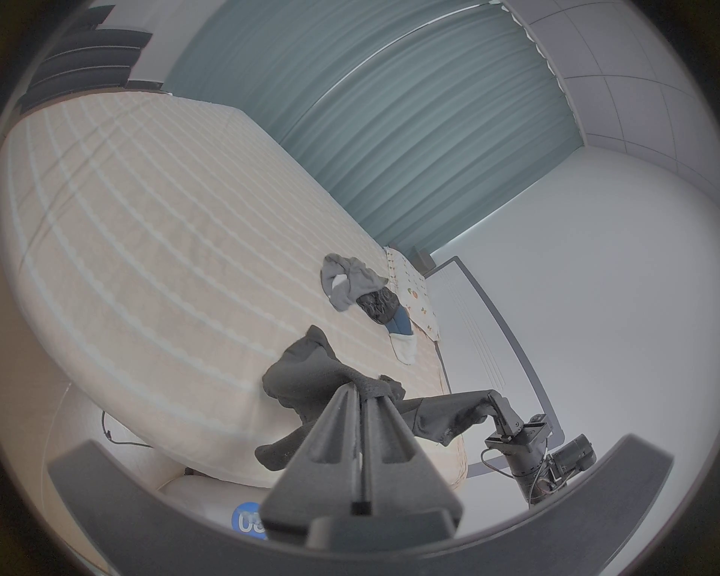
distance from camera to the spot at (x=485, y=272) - 49 in
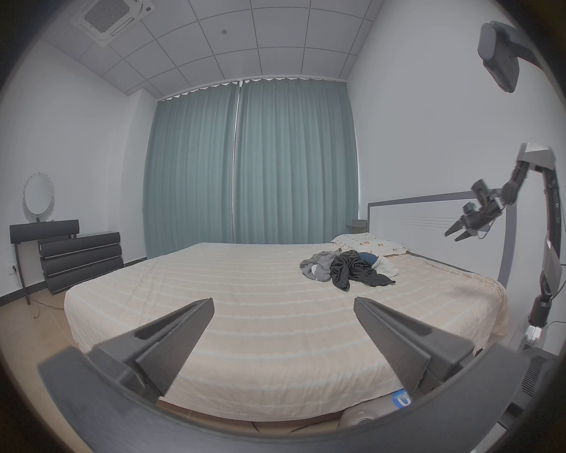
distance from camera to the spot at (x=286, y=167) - 76 in
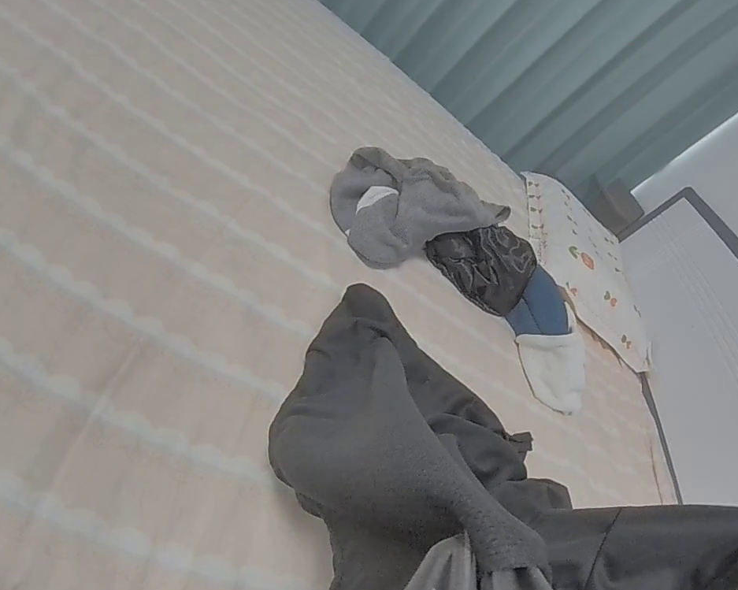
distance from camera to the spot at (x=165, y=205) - 16 in
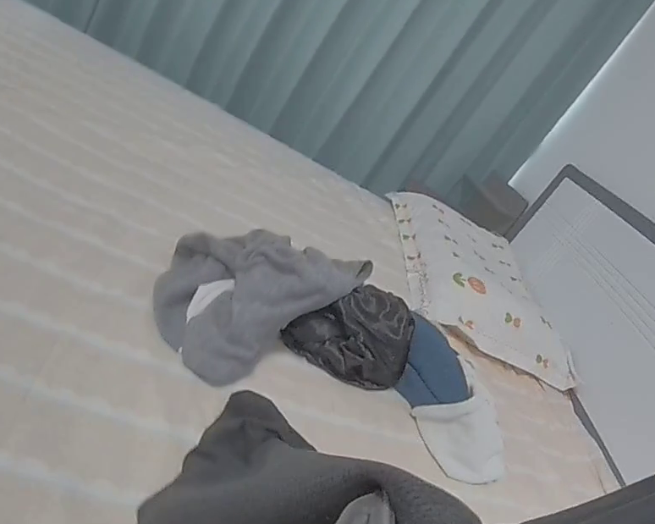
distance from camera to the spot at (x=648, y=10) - 51 in
